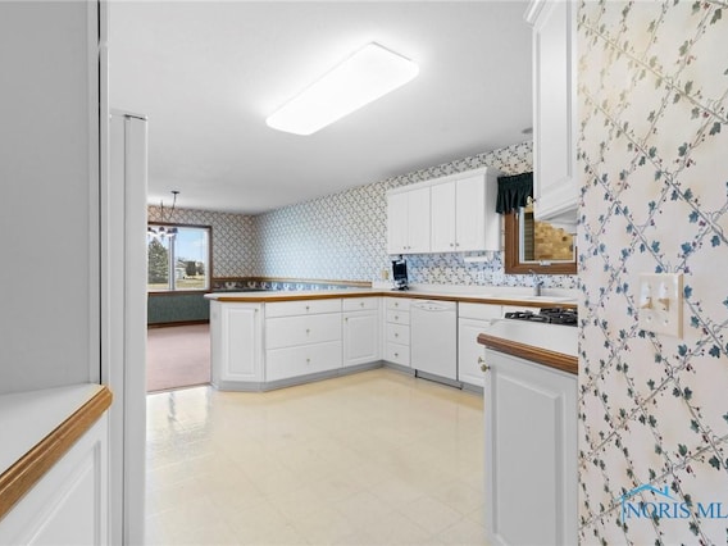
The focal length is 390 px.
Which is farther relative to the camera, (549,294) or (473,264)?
(473,264)

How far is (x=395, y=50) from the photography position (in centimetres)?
230

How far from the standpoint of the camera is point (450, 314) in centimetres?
384

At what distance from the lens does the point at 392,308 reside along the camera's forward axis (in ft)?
14.7

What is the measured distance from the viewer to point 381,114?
10.7 feet

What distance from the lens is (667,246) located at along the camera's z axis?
30.2 inches

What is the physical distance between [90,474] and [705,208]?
1221mm

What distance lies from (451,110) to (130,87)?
240 centimetres

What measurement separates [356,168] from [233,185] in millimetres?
2119

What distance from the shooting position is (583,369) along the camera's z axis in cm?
105

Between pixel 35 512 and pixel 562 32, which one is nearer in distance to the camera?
pixel 35 512

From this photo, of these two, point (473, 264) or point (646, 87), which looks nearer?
point (646, 87)

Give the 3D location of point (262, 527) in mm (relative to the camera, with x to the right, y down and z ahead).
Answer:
(-441, 1097, 1675)

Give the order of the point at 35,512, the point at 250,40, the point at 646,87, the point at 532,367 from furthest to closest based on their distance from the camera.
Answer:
the point at 250,40
the point at 532,367
the point at 646,87
the point at 35,512

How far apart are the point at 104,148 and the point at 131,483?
1219 millimetres

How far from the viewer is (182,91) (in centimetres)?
277

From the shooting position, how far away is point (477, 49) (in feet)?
7.57

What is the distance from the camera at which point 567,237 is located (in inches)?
145

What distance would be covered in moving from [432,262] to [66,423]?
14.6ft

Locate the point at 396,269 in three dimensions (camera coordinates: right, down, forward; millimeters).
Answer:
(410, -41, 5031)

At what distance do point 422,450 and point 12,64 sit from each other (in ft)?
8.22

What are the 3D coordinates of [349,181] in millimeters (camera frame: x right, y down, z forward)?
(-222, -1333, 5707)

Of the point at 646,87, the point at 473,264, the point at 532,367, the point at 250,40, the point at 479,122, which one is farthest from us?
the point at 473,264
